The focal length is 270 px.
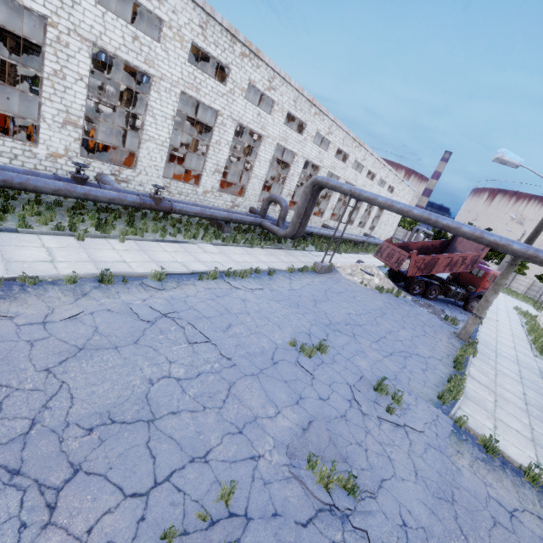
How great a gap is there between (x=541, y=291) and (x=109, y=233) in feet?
244

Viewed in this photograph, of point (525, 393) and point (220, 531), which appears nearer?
point (220, 531)

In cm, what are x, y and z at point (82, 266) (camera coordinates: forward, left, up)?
(810, 563, 14)

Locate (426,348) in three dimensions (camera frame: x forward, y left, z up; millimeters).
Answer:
(11766, -6710, -3327)

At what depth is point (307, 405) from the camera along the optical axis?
20.2 feet

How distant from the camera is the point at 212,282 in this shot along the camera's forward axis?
10.3 metres

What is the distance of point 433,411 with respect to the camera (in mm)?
7699

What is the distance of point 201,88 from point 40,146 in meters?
9.29

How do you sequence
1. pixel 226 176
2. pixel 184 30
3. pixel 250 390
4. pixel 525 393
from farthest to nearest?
pixel 226 176, pixel 184 30, pixel 525 393, pixel 250 390

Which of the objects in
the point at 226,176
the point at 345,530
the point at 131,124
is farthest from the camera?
the point at 226,176

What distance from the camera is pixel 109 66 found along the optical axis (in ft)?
86.1

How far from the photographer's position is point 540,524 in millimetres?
5430

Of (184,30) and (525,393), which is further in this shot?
(184,30)

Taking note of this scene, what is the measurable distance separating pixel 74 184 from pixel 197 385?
10226 mm

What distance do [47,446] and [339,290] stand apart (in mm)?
13234

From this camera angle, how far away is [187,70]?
1566 centimetres

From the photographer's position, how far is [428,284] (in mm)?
20297

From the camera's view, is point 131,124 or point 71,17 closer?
point 71,17

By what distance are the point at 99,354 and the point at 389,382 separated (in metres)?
7.74

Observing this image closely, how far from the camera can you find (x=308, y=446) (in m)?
5.10

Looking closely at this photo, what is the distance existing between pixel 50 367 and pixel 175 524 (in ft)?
11.0

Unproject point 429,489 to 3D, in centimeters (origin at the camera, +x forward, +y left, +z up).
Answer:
(525, -306, -423)

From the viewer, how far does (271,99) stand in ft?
67.5
